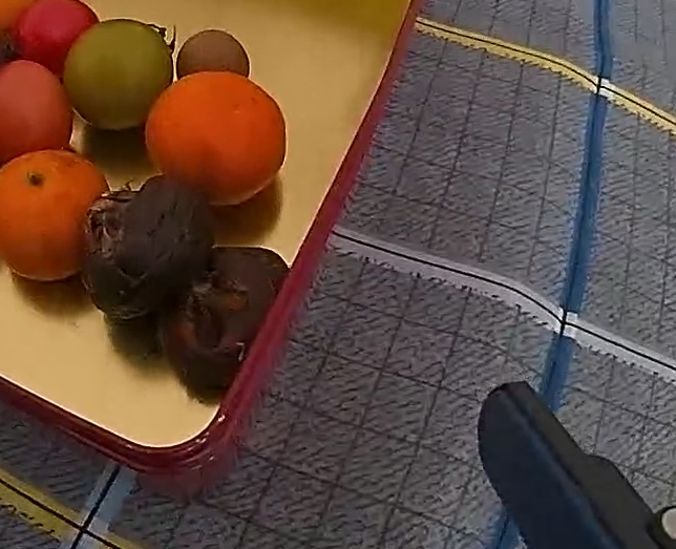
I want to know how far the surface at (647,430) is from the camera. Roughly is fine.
Roughly 18 cm.
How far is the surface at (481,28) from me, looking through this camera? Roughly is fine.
Roughly 25 cm.
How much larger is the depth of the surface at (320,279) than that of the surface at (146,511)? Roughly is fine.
Roughly 4 cm.
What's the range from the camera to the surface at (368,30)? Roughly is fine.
Roughly 24 cm.
